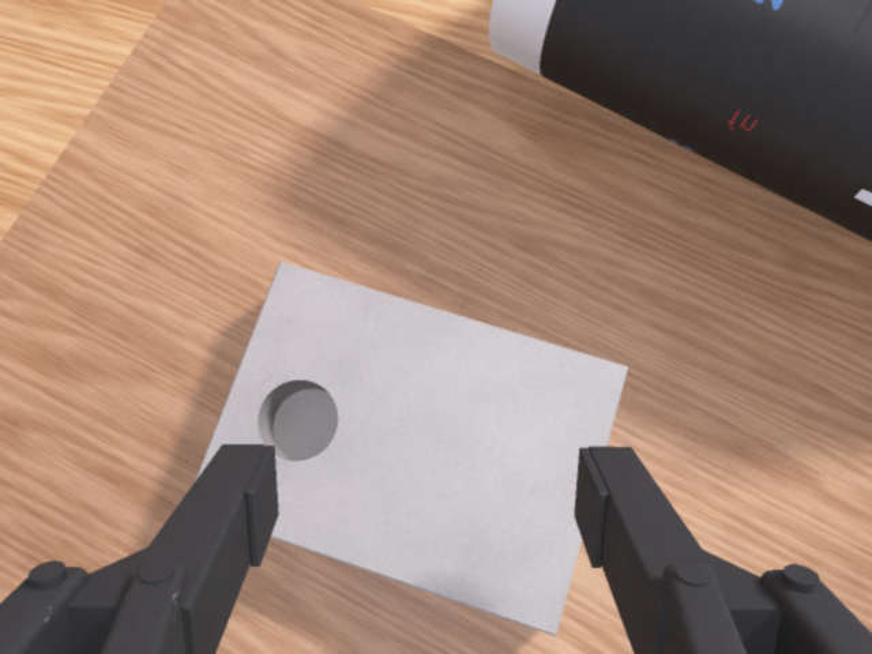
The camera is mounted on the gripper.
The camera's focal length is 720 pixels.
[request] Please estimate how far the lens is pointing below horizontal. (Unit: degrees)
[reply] 76
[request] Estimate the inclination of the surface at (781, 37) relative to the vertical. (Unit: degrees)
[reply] 51
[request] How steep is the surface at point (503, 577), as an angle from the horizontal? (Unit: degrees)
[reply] 0
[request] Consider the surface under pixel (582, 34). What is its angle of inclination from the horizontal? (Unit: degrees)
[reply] 69
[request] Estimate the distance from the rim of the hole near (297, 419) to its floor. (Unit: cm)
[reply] 1.5
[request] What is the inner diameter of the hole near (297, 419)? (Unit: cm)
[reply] 2.0
